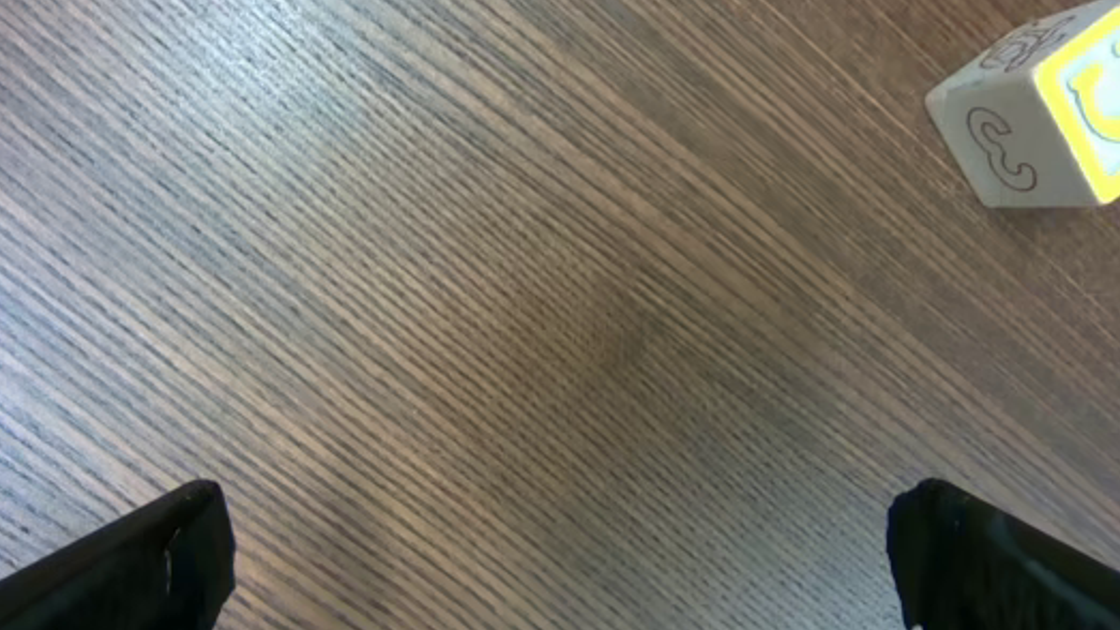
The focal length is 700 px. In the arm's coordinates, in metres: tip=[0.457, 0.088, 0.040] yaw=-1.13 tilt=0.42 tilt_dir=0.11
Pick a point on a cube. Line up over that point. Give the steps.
Cube: pixel (1078, 101)
Spot straight below the gripper: (534, 417)
Offset right in the image ≈ 0.095 m
Offset up in the image ≈ 0.065 m
Image right, in the arm's axes = (cos(yaw), sin(yaw)) = (cos(-1.13), sin(-1.13)) = (0.427, -0.904)
Image up, in the arm's axes = (-sin(yaw), cos(yaw)) = (0.904, 0.427)
Move = offset right · image right + offset up · image up = 0.095 · (0.427, -0.904) + 0.065 · (0.904, 0.427) = (0.099, -0.058) m
New position = tip + move = (0.457, 0.088) + (0.099, -0.058) = (0.556, 0.030) m
Length of the move = √(0.099² + (-0.058)²) = 0.115 m
Lined up before the move (within 0.02 m)? 0.115 ≥ 0.02, so no
